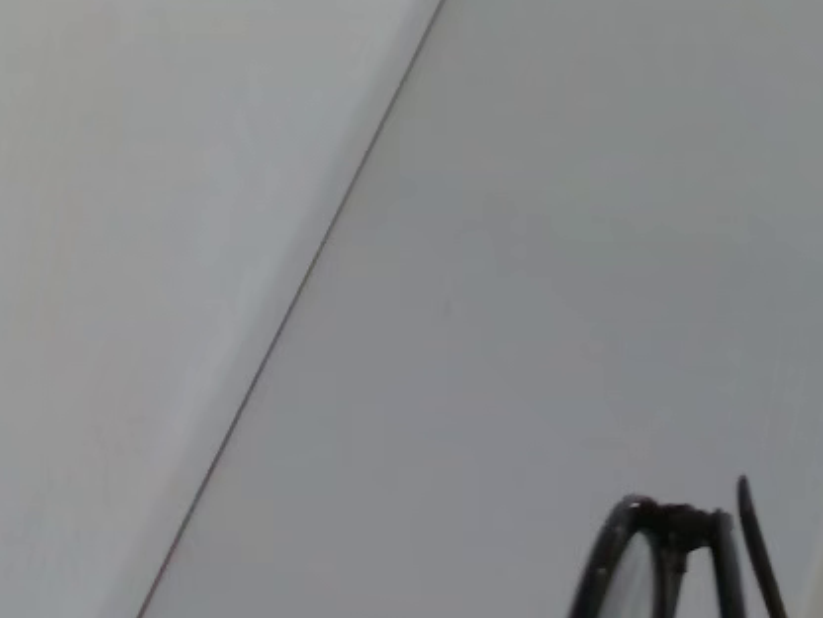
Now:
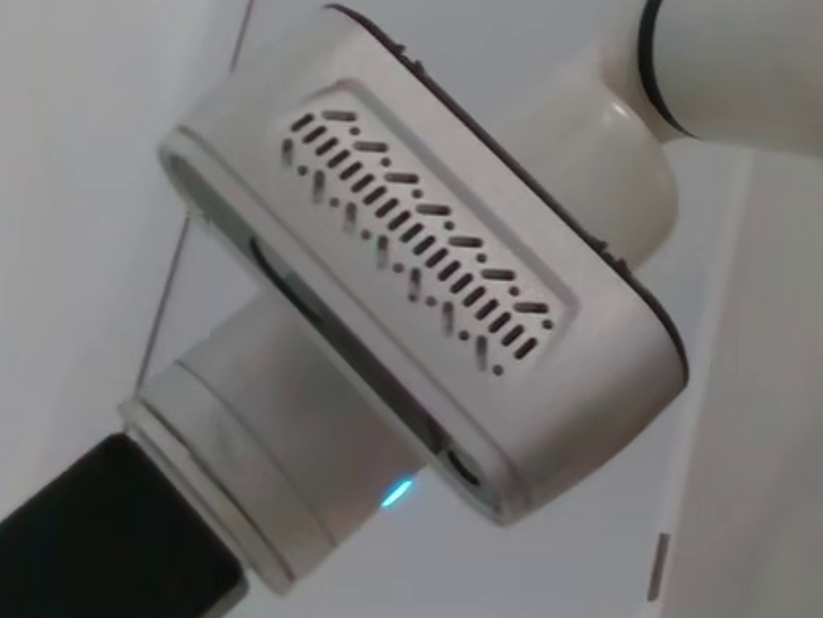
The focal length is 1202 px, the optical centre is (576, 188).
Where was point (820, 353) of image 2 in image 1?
out of view
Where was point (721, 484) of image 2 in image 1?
out of view
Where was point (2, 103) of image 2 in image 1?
out of view
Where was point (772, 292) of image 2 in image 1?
out of view
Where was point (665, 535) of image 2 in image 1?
out of view
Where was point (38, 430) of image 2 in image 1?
out of view
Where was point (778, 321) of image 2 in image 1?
out of view
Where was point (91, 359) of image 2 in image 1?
out of view
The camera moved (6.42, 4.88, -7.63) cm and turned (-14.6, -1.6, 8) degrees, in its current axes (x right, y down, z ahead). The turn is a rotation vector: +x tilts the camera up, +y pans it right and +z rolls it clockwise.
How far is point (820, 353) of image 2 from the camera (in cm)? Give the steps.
In image 1: out of view, so can't triangulate
Depth by eye ≈ 183.5 cm
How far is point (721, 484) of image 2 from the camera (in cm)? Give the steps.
In image 1: out of view, so can't triangulate
Depth by eye ≈ 181.5 cm
